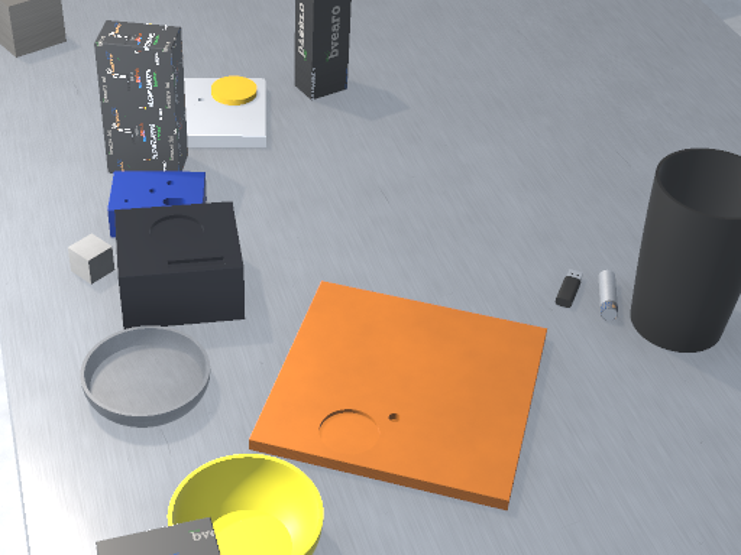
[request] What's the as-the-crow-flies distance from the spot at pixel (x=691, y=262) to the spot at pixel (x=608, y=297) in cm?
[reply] 10.6
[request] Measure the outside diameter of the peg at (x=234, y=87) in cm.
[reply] 4.6
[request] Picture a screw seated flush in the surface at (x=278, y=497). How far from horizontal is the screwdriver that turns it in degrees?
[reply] 38
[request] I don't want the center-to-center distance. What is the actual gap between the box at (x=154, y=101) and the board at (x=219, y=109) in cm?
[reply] 1.0
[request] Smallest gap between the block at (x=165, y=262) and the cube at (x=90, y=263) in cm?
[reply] 0.5
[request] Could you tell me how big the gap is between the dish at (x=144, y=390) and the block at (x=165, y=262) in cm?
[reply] 1.8
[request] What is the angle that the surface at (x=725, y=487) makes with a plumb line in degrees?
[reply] 90
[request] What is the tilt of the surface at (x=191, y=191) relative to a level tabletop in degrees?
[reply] 1
